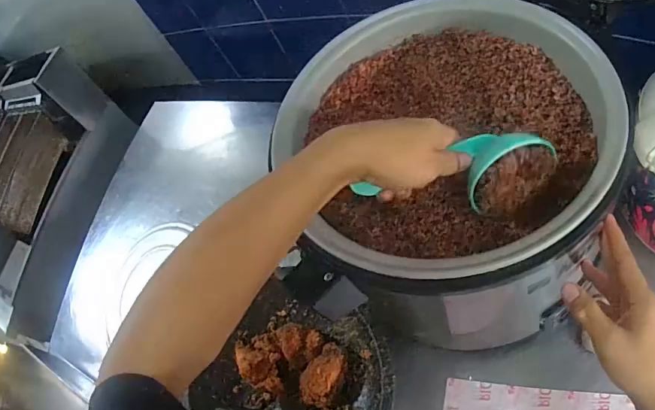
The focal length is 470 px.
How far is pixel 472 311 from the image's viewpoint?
55.9cm

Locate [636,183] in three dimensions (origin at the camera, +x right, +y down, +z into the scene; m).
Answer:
(0.392, -0.038, 0.501)

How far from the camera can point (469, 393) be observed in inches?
22.47

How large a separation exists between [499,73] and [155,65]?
3.358 ft

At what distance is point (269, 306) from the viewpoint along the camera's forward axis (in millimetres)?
701

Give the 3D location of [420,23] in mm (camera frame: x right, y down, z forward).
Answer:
(104, -227, 538)

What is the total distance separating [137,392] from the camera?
27.6 centimetres

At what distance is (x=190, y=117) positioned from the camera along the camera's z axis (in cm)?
126.1

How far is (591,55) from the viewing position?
39.8 centimetres

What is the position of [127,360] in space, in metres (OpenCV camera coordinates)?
(-0.139, 0.096, 0.277)

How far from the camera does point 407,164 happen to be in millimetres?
364

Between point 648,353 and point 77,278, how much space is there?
1134mm

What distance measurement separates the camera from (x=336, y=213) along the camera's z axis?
44.6 cm

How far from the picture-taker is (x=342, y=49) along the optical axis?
0.539 m
